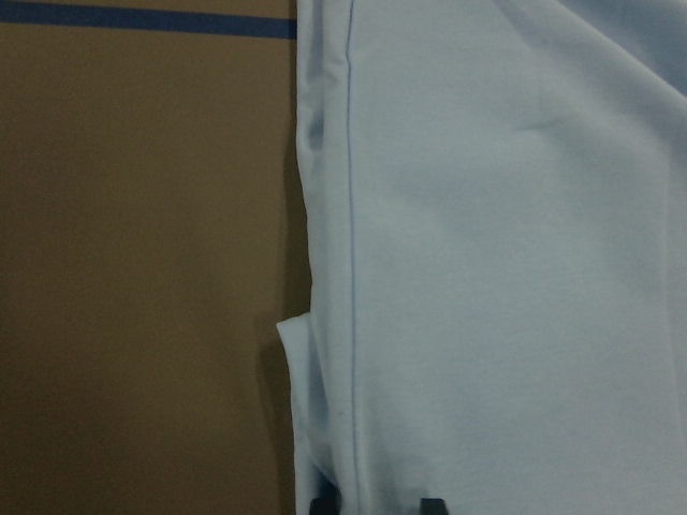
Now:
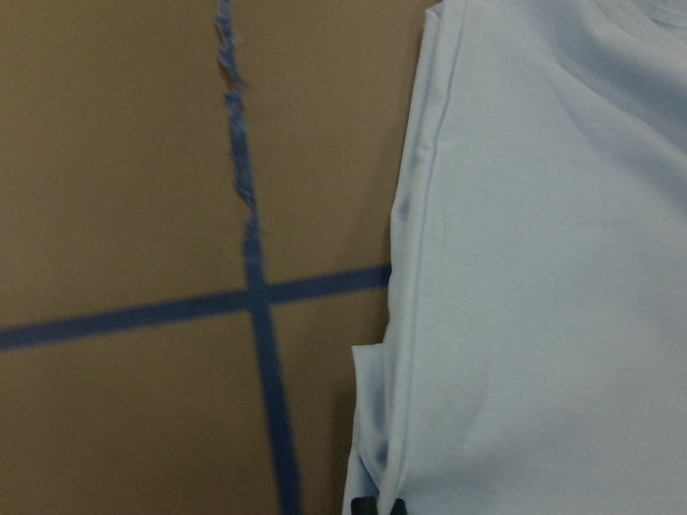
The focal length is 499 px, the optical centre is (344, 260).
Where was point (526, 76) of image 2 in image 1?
out of view
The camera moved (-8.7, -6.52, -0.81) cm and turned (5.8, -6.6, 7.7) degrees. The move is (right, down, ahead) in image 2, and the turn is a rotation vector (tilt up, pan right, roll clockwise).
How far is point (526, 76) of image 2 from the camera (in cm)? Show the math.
Same point in image 1: out of view, so can't triangulate
Depth by eye ≈ 25.5 cm
